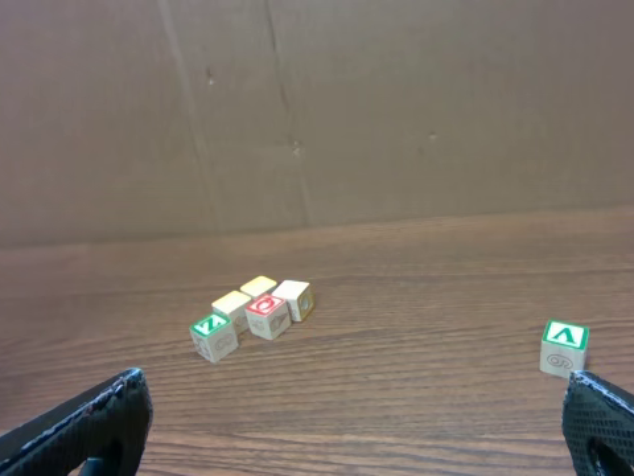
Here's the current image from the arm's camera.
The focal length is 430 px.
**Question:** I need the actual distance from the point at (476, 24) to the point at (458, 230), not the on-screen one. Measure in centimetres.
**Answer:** approx. 25.2 cm

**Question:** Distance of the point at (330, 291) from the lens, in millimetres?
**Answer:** approx. 483 mm

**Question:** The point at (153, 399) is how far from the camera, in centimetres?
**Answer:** approx. 37.7 cm

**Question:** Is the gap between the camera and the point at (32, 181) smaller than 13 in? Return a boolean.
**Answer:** false

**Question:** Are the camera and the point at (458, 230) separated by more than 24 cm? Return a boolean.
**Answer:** true

